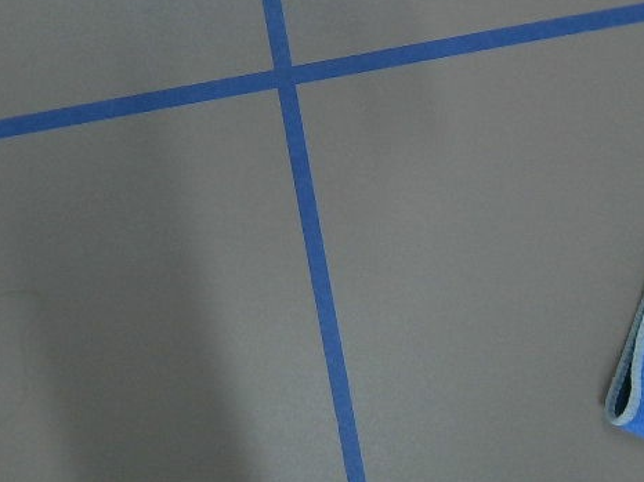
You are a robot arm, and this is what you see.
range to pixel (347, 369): 14.1 inches.
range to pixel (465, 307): 14.1 inches.
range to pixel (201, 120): 13.5 inches.
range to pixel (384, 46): 13.5 inches.
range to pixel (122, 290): 13.7 inches.
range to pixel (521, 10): 13.6 inches.
